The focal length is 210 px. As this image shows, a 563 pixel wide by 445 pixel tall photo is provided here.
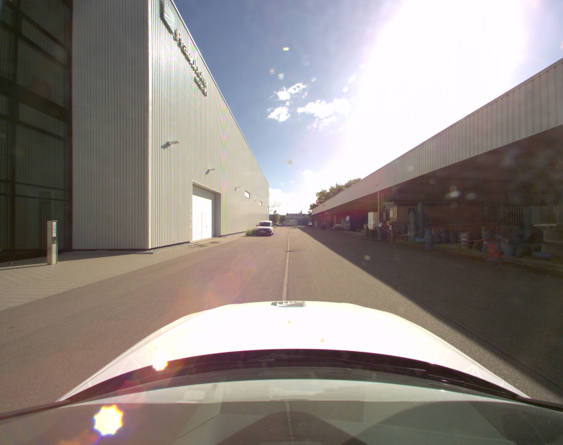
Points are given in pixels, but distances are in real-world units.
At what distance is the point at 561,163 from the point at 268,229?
73.6 ft

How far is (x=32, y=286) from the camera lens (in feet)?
16.3

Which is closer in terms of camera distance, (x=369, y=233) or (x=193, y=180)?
(x=193, y=180)

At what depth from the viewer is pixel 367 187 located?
19.9 metres

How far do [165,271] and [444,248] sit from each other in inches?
462

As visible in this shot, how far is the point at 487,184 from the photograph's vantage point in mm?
17241

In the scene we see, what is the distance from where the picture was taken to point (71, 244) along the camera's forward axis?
10.3 metres

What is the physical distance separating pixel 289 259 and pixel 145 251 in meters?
7.18

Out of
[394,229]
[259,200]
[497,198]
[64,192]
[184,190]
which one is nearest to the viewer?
[64,192]

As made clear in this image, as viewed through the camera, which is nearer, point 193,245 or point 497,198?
point 193,245

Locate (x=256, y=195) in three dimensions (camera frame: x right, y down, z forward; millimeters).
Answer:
(-6018, -5234, 43214)

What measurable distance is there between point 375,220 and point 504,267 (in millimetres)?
15376

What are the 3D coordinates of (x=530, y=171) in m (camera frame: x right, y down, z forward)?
(17.24, -3.49, 14.82)

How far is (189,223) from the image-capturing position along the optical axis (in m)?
14.6

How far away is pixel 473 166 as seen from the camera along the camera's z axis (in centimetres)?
1483

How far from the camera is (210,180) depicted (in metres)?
18.4

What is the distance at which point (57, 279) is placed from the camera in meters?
5.50

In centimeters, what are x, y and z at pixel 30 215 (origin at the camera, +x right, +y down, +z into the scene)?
(-1275, -30, 1053)

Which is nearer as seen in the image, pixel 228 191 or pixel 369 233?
pixel 369 233

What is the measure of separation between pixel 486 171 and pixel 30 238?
2847 cm

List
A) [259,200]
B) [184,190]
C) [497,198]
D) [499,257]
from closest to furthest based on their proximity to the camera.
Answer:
[499,257] → [184,190] → [497,198] → [259,200]

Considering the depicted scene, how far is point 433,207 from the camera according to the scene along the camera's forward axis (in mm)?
18176

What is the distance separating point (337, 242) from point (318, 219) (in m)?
42.9
